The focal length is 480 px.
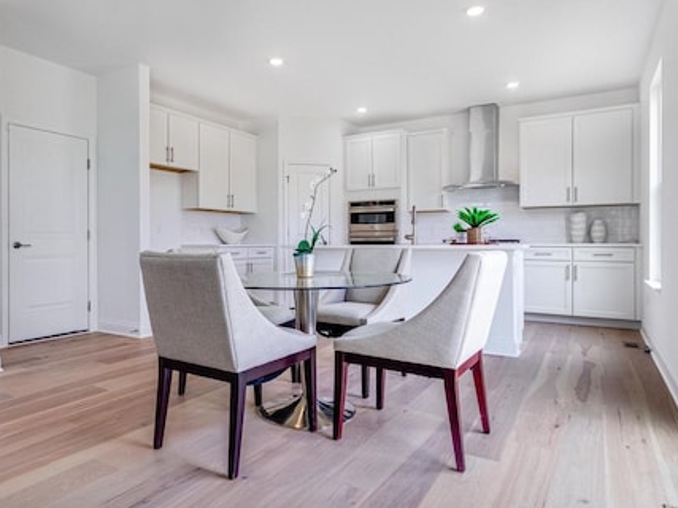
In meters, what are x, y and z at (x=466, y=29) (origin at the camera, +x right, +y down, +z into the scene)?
(0.97, -1.74, 3.72)

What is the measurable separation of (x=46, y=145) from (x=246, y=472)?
3.65 metres

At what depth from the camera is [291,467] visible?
195cm

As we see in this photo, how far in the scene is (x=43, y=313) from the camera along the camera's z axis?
4157mm

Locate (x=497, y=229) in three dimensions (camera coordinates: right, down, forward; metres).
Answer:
(1.92, -0.32, 6.05)

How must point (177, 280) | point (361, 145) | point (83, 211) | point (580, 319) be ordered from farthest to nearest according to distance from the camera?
point (361, 145), point (580, 319), point (83, 211), point (177, 280)

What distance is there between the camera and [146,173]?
4331mm

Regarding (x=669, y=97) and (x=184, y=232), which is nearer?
(x=669, y=97)

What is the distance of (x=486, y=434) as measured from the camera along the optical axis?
2329 millimetres

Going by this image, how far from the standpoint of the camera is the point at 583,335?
4.77 m

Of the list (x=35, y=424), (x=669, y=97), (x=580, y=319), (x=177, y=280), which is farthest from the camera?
(x=580, y=319)

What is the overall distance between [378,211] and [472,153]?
1.38m

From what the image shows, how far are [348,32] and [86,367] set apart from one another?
3180 millimetres

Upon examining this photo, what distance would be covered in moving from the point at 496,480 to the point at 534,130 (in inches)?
178

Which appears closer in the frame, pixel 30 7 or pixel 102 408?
pixel 102 408

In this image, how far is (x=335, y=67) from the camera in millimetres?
4502

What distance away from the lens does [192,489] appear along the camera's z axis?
1.76m

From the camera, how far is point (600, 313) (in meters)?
5.08

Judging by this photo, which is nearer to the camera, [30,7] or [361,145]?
[30,7]

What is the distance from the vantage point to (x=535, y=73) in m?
4.81

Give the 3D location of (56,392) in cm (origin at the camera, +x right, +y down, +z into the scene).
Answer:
(-168, 82, 276)

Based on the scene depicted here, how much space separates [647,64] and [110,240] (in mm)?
5182

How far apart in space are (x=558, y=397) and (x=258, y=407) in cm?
171
